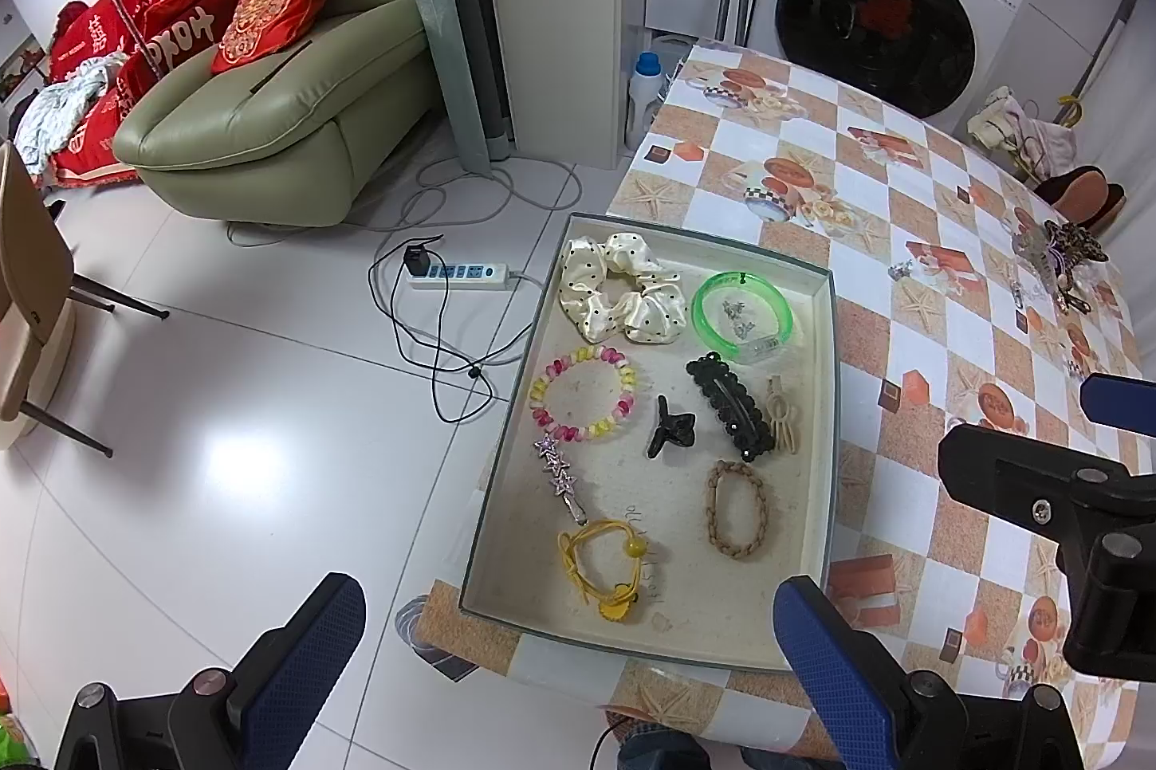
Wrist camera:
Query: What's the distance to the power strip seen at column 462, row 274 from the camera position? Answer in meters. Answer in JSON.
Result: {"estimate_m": 1.022}
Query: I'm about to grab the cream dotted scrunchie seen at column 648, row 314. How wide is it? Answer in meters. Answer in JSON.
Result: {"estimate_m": 0.087}
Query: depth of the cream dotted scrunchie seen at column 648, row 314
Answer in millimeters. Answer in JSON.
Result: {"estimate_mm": 319}
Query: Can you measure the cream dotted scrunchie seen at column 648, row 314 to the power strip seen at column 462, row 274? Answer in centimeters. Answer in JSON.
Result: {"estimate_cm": 80.7}
